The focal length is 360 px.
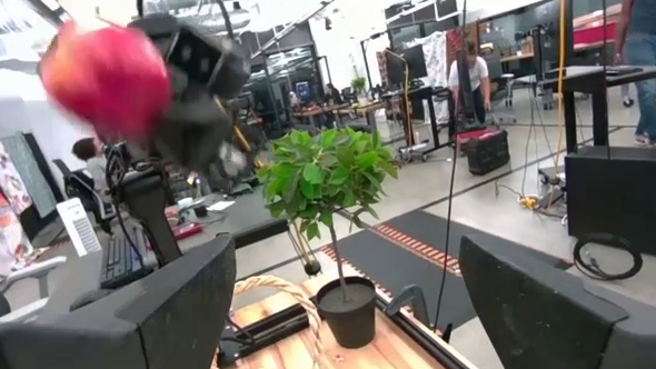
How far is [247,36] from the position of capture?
17.794 feet

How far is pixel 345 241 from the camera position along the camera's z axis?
10.297 ft

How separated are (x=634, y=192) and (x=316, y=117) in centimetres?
421.9

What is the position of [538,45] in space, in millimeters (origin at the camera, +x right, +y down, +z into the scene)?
(1578, -1046, 2703)

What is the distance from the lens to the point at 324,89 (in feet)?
18.358

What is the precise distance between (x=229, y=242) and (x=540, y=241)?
9.322 feet

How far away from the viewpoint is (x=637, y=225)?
2046 millimetres

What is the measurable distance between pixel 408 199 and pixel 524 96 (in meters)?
3.519

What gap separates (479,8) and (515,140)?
1942 millimetres

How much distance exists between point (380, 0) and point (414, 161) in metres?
2.502

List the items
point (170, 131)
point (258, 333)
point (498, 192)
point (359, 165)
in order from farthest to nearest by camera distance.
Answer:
point (498, 192) > point (258, 333) > point (359, 165) > point (170, 131)

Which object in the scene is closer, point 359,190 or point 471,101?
point 359,190

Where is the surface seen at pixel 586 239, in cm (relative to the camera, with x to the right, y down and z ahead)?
(149.5, 31.8, 208.7)

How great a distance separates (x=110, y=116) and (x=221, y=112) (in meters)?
0.108

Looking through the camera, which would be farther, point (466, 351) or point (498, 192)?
point (498, 192)

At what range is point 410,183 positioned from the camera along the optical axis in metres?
4.318

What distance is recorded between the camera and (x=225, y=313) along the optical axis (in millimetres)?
95

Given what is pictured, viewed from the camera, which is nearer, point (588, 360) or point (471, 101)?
point (588, 360)

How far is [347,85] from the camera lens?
564.2cm

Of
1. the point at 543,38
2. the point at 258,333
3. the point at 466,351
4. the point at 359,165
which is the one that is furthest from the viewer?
the point at 543,38

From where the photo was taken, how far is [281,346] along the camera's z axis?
74.5 centimetres

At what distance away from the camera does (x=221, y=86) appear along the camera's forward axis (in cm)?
34.0

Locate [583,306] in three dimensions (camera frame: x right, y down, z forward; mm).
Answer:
(46, 22, 65)
